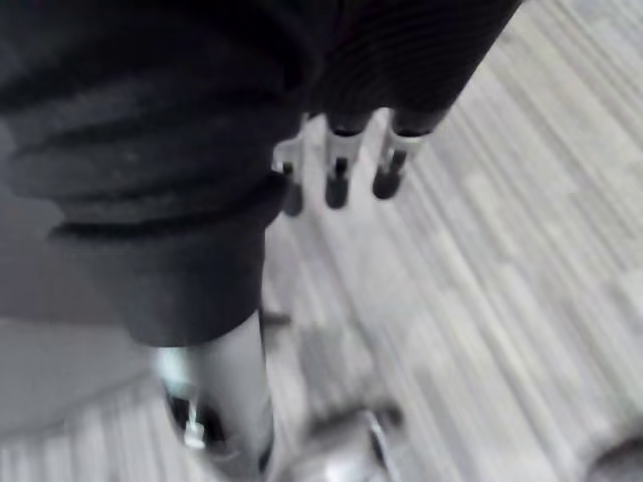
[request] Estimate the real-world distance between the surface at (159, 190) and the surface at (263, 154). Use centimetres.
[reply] 2.1 cm
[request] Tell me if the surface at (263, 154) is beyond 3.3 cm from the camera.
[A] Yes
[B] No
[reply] A
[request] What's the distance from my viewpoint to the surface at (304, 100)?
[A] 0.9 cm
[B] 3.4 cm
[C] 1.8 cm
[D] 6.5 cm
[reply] D
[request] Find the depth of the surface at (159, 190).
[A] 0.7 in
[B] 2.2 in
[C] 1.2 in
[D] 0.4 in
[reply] B
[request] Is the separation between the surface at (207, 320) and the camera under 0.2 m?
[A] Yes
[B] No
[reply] A
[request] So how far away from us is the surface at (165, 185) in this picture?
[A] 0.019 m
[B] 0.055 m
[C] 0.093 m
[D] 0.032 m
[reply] B
